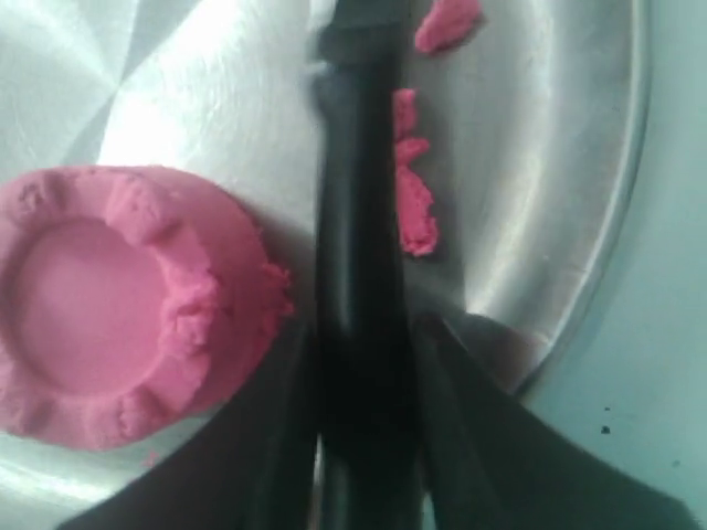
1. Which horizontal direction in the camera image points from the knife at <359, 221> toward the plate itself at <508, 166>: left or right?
Right
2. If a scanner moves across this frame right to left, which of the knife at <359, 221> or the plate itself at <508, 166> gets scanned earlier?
The plate itself
